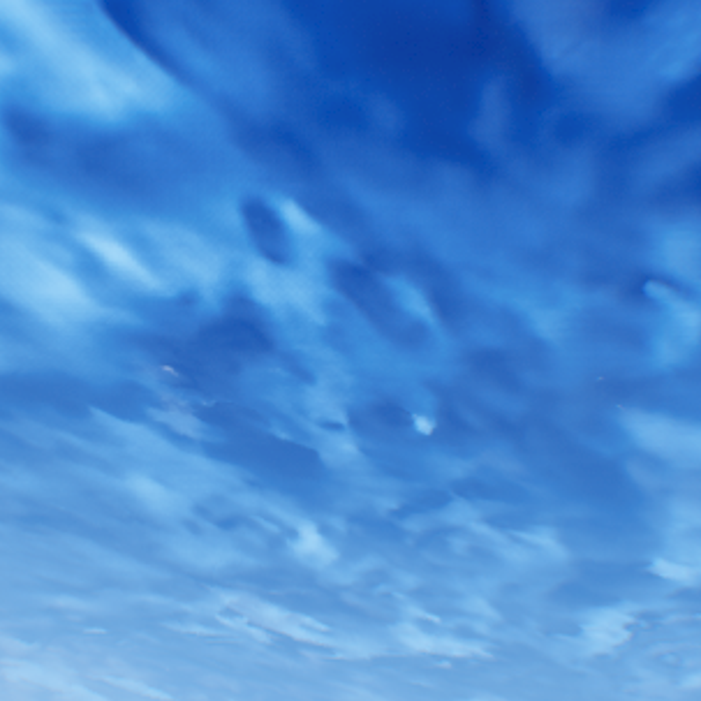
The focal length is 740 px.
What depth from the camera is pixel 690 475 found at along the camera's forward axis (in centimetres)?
1358

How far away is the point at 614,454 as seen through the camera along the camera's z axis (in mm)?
13227

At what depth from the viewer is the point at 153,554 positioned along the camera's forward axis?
17.9m

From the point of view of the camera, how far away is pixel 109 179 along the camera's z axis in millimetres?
9008

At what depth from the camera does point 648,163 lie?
347 inches

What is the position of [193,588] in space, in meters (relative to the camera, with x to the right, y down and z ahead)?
(-4.31, 6.46, 19.43)

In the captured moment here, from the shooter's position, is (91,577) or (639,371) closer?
(639,371)

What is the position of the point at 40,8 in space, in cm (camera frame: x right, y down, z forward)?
(-323, -357, 734)

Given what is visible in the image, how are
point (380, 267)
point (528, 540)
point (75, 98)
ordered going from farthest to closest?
point (528, 540) > point (380, 267) > point (75, 98)

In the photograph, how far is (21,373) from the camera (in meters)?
12.3

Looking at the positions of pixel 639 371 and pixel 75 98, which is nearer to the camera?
pixel 75 98

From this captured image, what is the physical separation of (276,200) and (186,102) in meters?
1.66

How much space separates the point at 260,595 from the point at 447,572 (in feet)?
17.1

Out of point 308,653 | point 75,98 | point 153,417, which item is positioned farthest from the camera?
point 308,653

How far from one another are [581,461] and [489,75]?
24.9 feet

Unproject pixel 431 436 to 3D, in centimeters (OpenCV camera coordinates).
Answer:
(127, 148, 1309)

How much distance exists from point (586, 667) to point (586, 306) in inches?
569

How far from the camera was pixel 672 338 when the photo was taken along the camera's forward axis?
10979 mm

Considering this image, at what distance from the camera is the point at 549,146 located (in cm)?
865

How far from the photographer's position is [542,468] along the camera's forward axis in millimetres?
13681

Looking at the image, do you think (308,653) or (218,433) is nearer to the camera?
(218,433)

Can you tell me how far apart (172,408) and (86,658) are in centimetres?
1767

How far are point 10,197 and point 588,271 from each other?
24.7 feet
